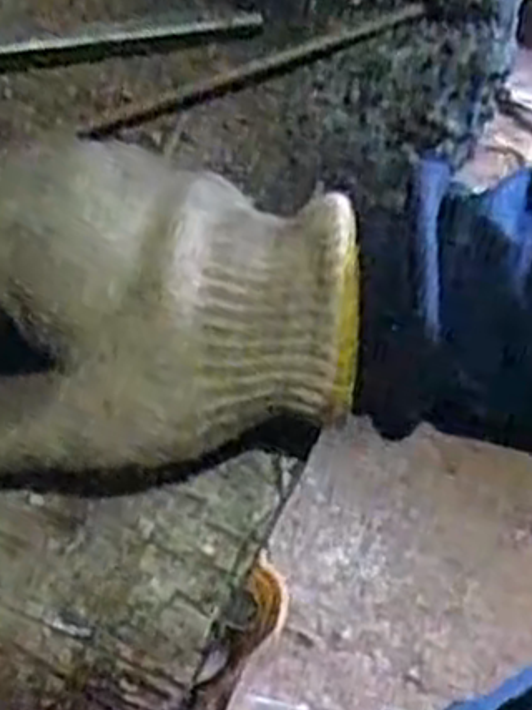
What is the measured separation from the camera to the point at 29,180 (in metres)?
0.357

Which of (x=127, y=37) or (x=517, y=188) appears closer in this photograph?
(x=517, y=188)

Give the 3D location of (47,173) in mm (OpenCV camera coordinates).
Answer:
(-62, -52, 358)

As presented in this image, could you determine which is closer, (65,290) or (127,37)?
(65,290)

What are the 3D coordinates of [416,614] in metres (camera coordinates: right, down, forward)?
(0.150, 0.260, 1.270)

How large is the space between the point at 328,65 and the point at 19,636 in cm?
22.7

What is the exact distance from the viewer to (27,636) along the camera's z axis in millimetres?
364

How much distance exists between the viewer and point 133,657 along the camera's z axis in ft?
1.188

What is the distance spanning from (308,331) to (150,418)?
5.0cm

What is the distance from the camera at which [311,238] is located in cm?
36.2

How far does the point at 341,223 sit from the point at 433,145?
84mm

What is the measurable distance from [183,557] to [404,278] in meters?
0.106

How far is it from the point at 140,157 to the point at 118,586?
0.130 metres

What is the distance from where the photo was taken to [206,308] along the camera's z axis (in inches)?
13.65

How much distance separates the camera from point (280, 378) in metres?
0.353

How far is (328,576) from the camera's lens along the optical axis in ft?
4.156

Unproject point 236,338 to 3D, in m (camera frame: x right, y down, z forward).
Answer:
(-0.008, -0.005, 0.348)

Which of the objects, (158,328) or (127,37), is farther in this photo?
(127,37)

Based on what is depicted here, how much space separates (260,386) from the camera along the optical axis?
35.4 centimetres

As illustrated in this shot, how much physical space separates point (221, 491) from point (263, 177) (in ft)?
0.388

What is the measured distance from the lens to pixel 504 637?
1273 millimetres
